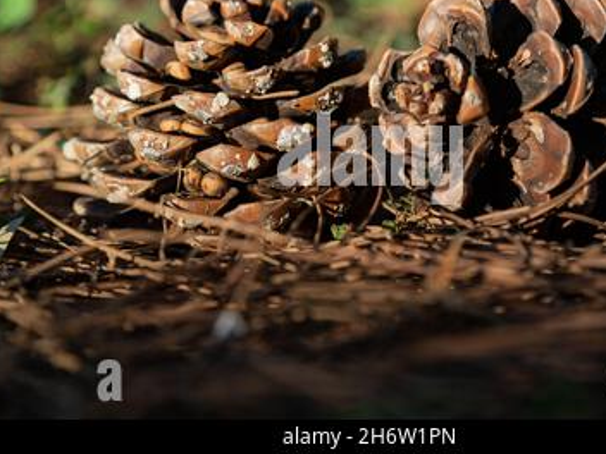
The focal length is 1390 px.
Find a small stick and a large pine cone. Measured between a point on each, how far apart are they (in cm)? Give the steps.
Small stick: at (92, 241), depth ≈ 36.1 cm
Large pine cone: at (529, 97), depth ≈ 35.0 cm
Offset across the image ≈ 11.8 cm
Depth offset = 36.1 - 35.0 = 1.1 cm
Straight-line distance = sqrt(offset across the image^2 + depth offset^2) = sqrt(11.8^2 + 1.1^2) = 11.9 cm
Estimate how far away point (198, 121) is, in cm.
36.1
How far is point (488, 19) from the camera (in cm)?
35.1
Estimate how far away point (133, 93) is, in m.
0.37
